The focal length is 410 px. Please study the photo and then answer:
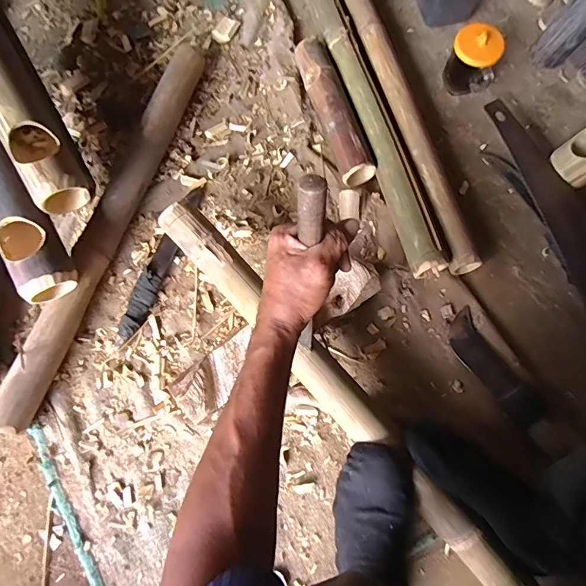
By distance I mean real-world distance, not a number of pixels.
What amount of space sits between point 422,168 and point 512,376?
34.3 cm

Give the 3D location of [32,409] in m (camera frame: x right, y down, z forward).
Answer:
(-0.349, 0.156, 0.545)

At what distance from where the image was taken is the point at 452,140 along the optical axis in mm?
713

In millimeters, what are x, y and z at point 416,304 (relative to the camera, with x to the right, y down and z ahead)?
(190, 18, 629)

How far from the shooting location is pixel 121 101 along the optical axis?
0.706 m

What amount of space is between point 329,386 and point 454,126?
51.7cm

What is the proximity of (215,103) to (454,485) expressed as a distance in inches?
27.49

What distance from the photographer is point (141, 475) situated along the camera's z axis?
556mm

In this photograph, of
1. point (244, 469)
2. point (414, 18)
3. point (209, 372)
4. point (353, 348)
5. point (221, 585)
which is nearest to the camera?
point (221, 585)

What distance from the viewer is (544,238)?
25.75 inches

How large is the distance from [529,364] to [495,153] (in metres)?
0.361

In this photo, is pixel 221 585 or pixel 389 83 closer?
pixel 221 585

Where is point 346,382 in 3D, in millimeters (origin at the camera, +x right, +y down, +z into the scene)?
(69, 115, 526)

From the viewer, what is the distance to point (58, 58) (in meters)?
0.729

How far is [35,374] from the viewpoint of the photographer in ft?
1.767

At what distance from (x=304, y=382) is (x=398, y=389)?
0.508ft

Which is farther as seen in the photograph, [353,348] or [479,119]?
[479,119]

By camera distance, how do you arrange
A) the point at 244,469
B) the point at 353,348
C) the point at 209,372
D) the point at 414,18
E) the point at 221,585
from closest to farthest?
the point at 221,585 < the point at 244,469 < the point at 209,372 < the point at 353,348 < the point at 414,18

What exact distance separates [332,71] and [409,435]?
0.575 m

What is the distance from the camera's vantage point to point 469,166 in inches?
27.46

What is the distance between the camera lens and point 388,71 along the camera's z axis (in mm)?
689

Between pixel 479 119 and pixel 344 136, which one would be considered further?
pixel 479 119

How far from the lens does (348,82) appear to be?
682 millimetres
